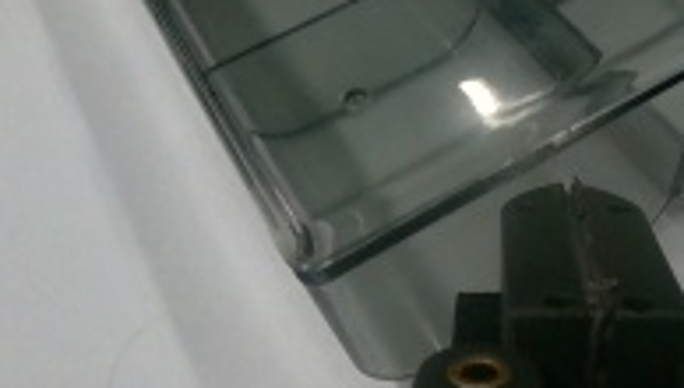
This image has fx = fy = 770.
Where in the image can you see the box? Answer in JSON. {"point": [520, 8]}
